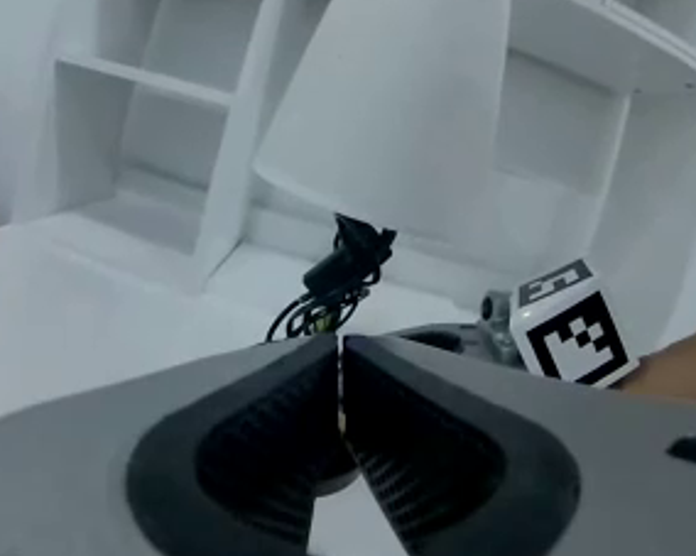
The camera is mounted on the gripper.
Of the pair pixel column 99, row 140 and the shade at column 412, row 82, the one farther out is pixel column 99, row 140.
Of the pair pixel column 319, row 13 and pixel column 346, row 236, the one farther out is pixel column 319, row 13.
Of the pair pixel column 356, row 498 and pixel column 471, row 1, the one farther out is pixel column 356, row 498.
Of the pair pixel column 648, row 385 and pixel column 550, row 177, the one farther out is pixel column 550, row 177.
